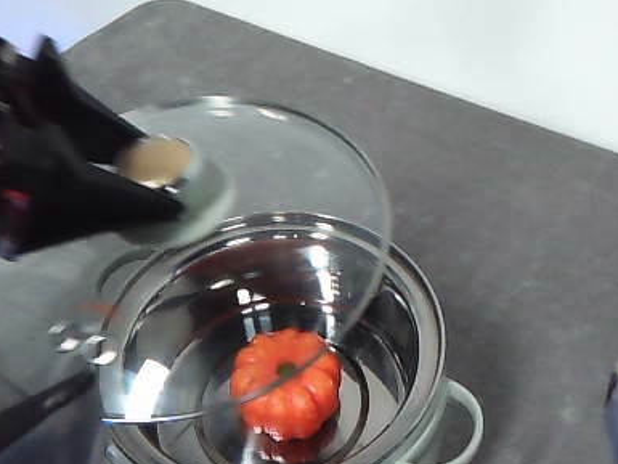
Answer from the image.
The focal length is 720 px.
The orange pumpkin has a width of 76 millimeters.
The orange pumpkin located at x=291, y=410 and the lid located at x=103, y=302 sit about 156 millimeters from each other.
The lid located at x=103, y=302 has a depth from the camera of 522 millimeters.
